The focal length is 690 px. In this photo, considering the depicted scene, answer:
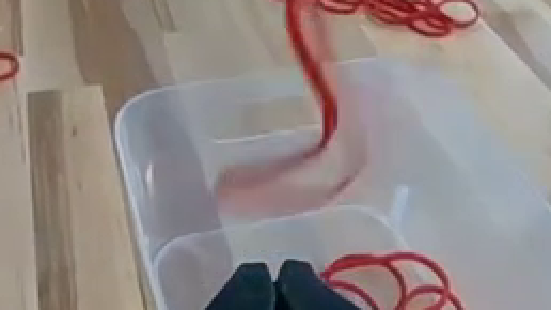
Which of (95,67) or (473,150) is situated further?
(95,67)

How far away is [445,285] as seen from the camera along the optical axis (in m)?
0.311

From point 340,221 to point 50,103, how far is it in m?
0.180

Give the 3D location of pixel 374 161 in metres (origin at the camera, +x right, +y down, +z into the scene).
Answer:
(0.052, 0.004, 0.377)

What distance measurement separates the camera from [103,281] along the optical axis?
0.301 m

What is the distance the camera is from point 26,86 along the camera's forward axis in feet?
1.320

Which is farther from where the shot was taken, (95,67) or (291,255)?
(95,67)

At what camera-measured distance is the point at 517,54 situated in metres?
0.468

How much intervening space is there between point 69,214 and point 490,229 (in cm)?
20.5

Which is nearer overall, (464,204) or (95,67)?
(464,204)

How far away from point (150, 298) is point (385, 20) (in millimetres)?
276

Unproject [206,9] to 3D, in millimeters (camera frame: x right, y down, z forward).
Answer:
(-49, -101, 483)

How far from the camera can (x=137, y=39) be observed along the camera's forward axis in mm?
449

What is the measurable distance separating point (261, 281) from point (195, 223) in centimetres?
24.0

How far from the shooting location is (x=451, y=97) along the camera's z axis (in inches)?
16.79

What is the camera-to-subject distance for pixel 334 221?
1.117ft

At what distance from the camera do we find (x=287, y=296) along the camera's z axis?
0.089 m

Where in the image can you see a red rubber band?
[327, 103]
